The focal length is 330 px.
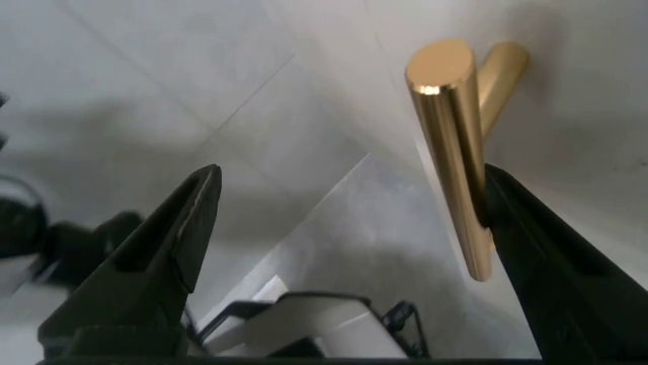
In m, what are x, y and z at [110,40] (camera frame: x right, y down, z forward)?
(-0.311, -0.209, 0.482)

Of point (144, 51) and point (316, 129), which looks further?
point (316, 129)

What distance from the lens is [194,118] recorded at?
0.612 metres

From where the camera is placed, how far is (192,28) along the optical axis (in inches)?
20.70

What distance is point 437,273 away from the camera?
27.31 inches

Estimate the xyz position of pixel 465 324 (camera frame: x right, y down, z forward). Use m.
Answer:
(0.276, 0.277, 0.639)

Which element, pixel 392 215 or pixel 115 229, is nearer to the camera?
pixel 115 229

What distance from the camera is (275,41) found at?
0.601 m

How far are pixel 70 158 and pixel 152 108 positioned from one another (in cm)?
15.4

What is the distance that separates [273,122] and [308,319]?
1.308ft

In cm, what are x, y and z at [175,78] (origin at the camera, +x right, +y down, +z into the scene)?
(-24.6, -17.3, 55.2)

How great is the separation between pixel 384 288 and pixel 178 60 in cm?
61.1

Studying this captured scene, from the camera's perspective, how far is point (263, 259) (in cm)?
96.7

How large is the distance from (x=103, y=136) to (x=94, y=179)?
90 millimetres

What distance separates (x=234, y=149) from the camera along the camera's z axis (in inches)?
27.48

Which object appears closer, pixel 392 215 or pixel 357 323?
pixel 357 323

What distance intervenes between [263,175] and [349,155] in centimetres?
22.5

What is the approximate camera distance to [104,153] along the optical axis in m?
0.566

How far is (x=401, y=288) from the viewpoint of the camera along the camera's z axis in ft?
2.369

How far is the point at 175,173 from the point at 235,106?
0.181 metres

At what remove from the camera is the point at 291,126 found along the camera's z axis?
0.731 meters
